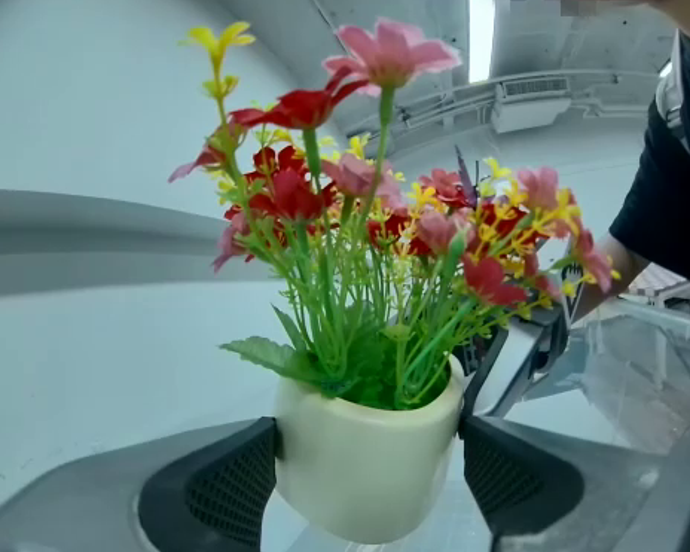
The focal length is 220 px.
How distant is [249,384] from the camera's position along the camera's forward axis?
2.417ft

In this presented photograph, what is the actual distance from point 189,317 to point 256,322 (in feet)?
0.923

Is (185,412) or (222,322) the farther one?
(222,322)

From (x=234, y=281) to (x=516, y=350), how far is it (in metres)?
0.924

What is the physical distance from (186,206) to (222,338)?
1.443 ft

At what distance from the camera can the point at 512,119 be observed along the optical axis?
211.4 cm

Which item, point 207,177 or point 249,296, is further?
point 249,296

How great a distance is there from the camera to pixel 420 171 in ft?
9.769

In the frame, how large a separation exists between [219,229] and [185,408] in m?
0.583

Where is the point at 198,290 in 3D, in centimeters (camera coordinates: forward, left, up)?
(71.1, 50.0, -3.8)

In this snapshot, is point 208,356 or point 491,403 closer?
point 491,403

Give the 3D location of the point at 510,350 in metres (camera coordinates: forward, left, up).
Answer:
(0.114, -0.105, -0.045)

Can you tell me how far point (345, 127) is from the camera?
2435 mm

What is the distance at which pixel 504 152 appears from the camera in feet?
8.093

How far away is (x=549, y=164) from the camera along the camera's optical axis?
2195mm

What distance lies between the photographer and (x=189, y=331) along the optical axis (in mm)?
635

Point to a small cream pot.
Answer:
[359,461]

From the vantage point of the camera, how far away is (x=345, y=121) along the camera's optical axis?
2347mm
